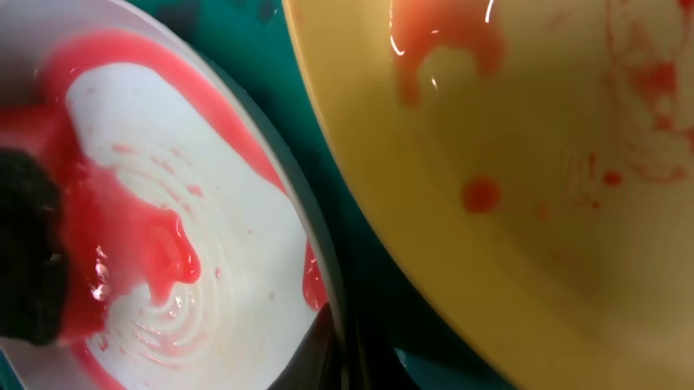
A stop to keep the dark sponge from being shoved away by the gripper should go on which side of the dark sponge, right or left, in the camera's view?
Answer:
left
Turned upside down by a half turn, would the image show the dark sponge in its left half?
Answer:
no
